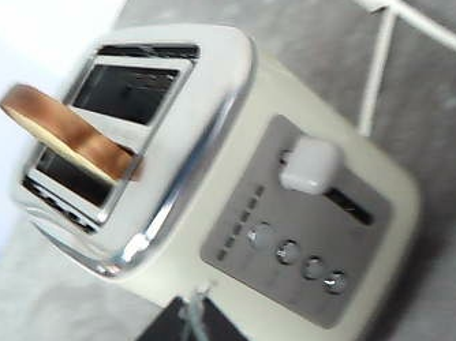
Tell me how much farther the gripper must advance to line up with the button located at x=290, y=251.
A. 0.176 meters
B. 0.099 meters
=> A.
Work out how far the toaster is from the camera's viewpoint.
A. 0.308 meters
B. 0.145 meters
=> A.
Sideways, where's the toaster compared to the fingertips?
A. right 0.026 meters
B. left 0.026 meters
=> A.
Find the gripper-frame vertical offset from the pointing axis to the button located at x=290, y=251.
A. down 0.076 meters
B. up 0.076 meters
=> A.
